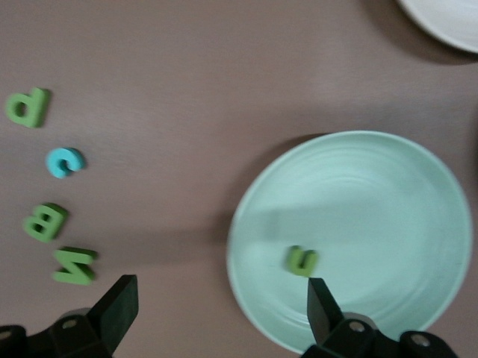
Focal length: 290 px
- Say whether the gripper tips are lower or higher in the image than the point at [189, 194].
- lower
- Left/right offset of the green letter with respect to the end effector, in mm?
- right by 63 millimeters
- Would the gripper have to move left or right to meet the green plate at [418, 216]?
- right
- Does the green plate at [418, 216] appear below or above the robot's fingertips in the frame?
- above
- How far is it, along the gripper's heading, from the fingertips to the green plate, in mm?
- 85 millimeters
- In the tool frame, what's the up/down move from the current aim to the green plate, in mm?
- up by 25 millimeters
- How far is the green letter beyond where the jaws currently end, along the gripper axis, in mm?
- 86 millimeters
